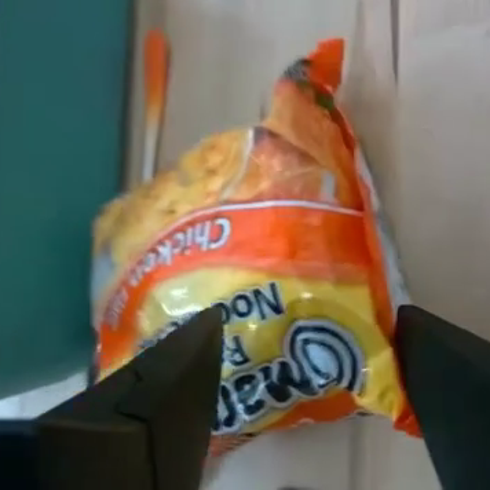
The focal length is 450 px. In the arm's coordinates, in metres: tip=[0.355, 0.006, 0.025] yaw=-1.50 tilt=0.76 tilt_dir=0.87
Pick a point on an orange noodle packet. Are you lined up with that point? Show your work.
Orange noodle packet: pixel (253, 297)
Going straight down, the gripper lands at: (310, 324)
Gap right in the image ≈ -0.012 m
Gap up in the image ≈ 0.007 m
Image right, in the arm's axes = (cos(yaw), sin(yaw)) = (cos(-1.50), sin(-1.50)) = (0.071, -0.997)
Image up, in the arm's axes = (-sin(yaw), cos(yaw)) = (0.997, 0.071)
Move = gap right · image right + gap up · image up = -0.012 · (0.071, -0.997) + 0.007 · (0.997, 0.071) = (0.006, 0.012) m
New position = tip + move = (0.355, 0.006) + (0.006, 0.012) = (0.361, 0.018) m
Distance to move = √(0.006² + 0.012²) = 0.013 m
Lined up (within 0.02 m)? 0.013 < 0.02, so yes
